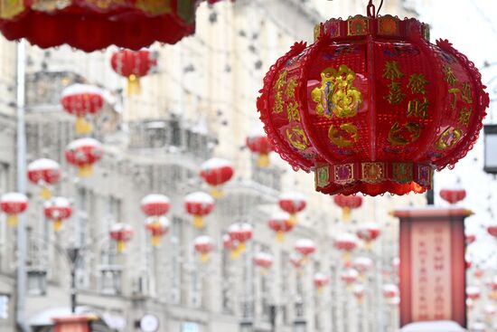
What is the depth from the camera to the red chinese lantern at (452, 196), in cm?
2268.8
